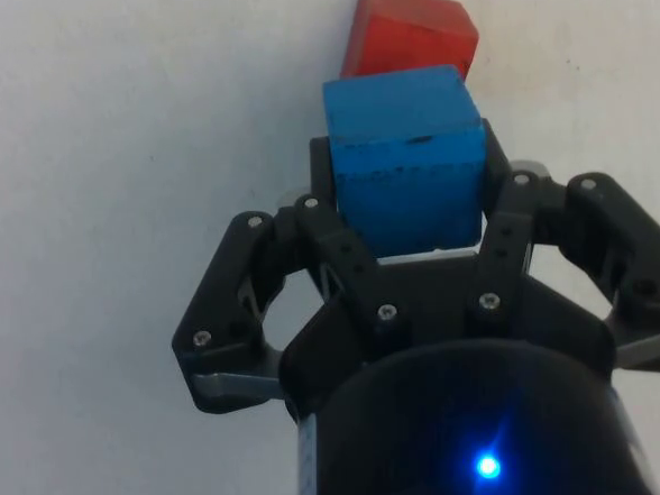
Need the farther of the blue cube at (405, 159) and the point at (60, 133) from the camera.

point at (60, 133)

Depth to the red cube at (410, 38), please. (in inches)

11.4

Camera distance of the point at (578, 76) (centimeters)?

35.4

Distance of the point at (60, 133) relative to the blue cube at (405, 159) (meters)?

0.234

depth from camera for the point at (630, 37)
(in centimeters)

34.3

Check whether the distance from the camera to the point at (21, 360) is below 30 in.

yes

